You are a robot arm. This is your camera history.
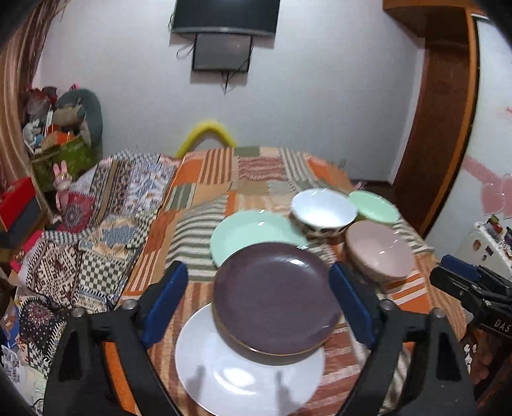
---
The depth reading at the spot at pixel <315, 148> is one hundred seventy-three centimetres.
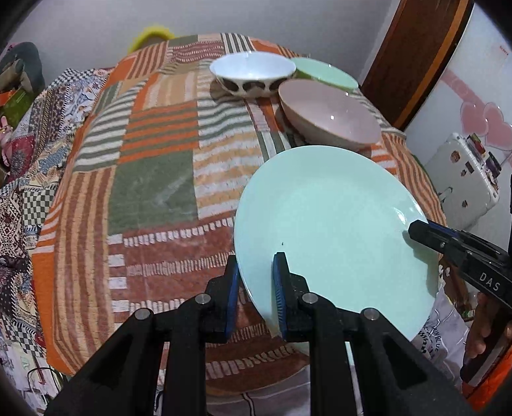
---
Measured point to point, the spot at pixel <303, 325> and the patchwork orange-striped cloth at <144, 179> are twenty-three centimetres apart.
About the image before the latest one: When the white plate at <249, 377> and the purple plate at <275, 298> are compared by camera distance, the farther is the purple plate.
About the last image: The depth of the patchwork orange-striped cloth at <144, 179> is twenty-one centimetres.
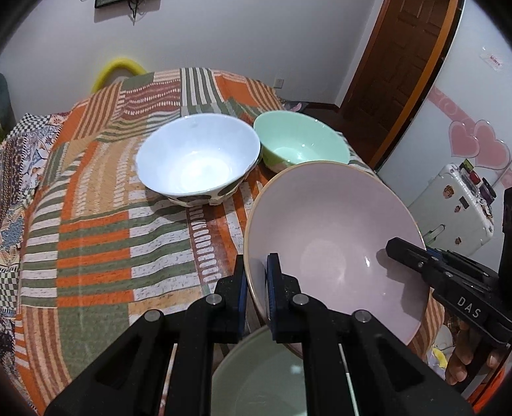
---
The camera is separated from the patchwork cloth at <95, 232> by nineteen centimetres.
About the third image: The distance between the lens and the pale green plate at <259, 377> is thirteen centimetres.
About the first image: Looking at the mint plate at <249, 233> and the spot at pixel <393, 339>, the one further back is the mint plate at <249, 233>.
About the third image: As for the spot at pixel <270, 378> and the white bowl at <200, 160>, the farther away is the white bowl at <200, 160>.
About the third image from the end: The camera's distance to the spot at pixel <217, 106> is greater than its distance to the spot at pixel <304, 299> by one hundred nine centimetres.
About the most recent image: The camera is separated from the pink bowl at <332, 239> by sixteen centimetres.
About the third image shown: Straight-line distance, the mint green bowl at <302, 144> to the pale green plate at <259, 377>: thirty-three centimetres.
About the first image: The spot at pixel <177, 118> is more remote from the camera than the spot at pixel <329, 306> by one hundred nine centimetres.
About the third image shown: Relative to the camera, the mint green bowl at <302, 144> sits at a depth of thirty-two centimetres.
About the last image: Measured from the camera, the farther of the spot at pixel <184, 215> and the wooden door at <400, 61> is the wooden door at <400, 61>.
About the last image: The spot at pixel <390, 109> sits one hundred forty-two centimetres from the camera.
